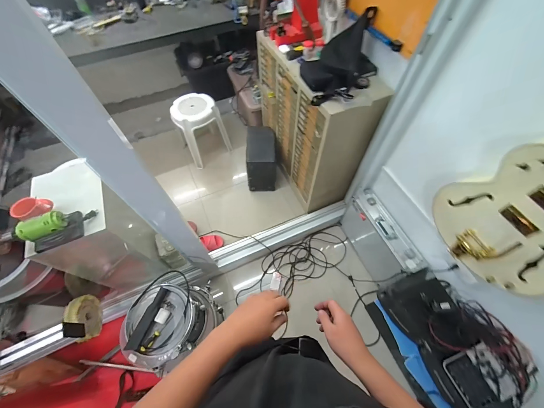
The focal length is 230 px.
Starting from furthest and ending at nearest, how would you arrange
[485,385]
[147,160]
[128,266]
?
[147,160]
[128,266]
[485,385]

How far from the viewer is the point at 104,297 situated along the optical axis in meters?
1.403

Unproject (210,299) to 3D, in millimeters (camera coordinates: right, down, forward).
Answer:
(-316, 494, 1205)

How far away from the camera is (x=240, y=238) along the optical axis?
1600 mm

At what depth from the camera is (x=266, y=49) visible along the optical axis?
1350mm

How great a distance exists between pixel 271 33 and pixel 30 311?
209.9cm

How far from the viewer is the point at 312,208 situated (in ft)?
5.438

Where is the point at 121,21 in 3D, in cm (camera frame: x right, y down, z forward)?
(-105.3, -128.0, 163.9)

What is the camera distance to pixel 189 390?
379 mm

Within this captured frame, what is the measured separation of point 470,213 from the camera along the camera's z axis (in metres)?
0.792

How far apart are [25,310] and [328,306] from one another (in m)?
1.783

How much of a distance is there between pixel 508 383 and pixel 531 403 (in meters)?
0.406

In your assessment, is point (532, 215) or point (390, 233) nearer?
point (532, 215)

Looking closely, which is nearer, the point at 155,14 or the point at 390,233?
the point at 390,233

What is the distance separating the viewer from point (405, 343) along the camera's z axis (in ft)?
3.744

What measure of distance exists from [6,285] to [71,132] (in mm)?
764

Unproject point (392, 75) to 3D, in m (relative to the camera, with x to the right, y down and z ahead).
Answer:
(0.536, -0.569, 1.038)

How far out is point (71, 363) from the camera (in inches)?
49.13

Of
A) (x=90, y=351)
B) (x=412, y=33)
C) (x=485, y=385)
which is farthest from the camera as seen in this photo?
(x=90, y=351)

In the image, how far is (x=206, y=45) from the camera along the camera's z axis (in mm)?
2033

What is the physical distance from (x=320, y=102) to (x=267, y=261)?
1.038 meters

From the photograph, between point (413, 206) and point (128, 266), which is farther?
point (128, 266)

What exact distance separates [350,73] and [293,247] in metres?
1.097
